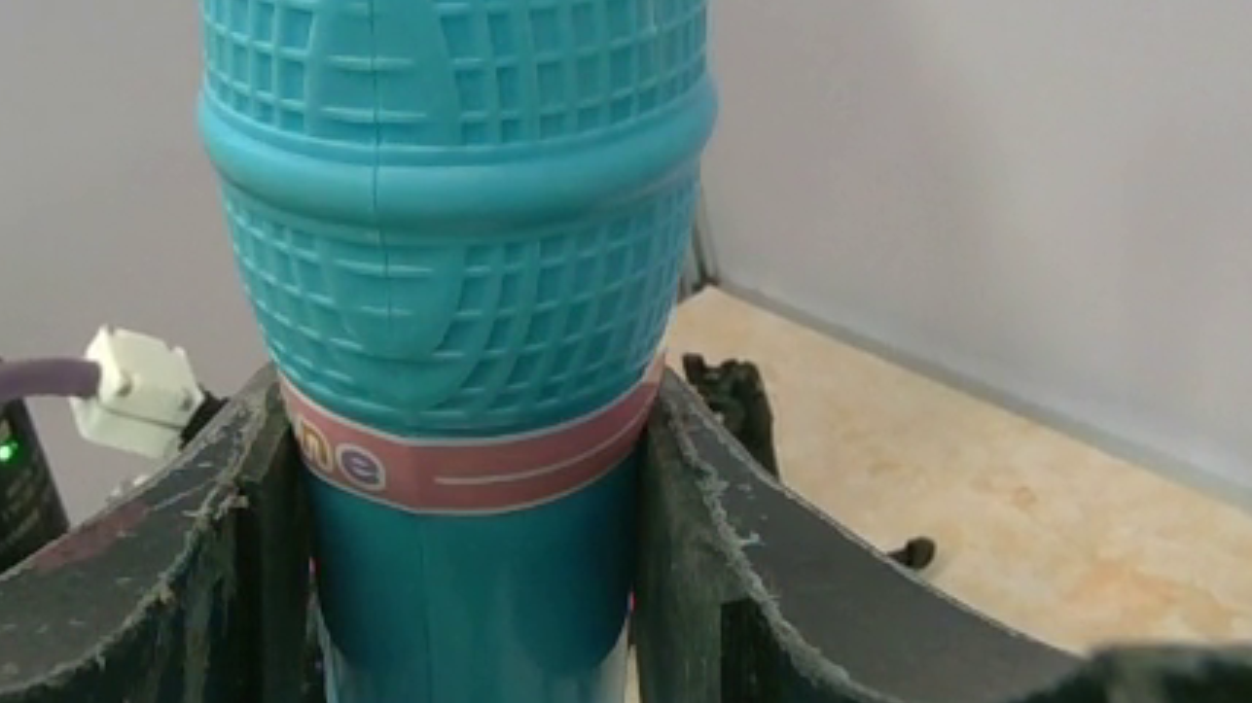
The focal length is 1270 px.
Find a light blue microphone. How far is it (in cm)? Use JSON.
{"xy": [456, 106], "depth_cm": 9.3}
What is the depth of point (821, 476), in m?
0.794
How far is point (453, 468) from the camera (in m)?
0.110
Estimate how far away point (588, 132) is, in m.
0.097
